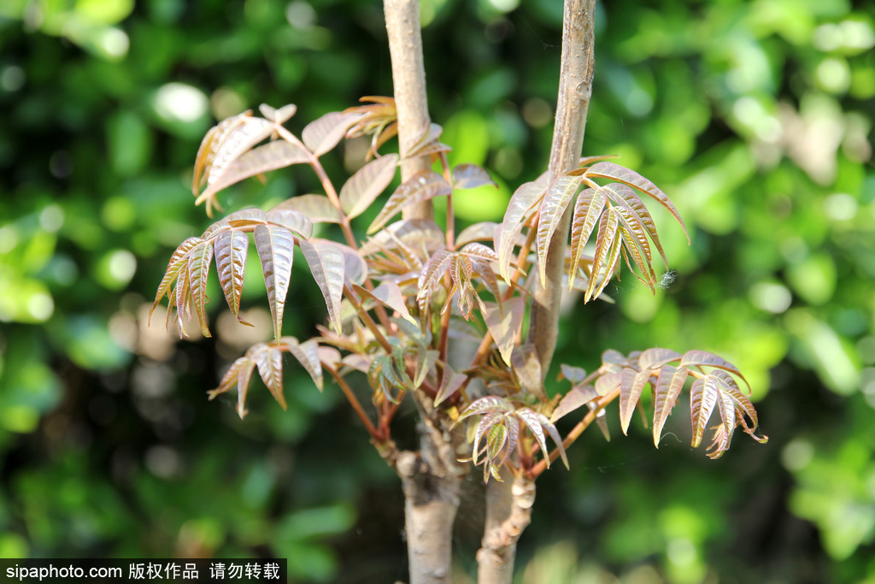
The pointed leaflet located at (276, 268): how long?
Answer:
roughly 5.2 cm
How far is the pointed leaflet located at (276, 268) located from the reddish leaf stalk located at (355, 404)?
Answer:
roughly 17.1 cm
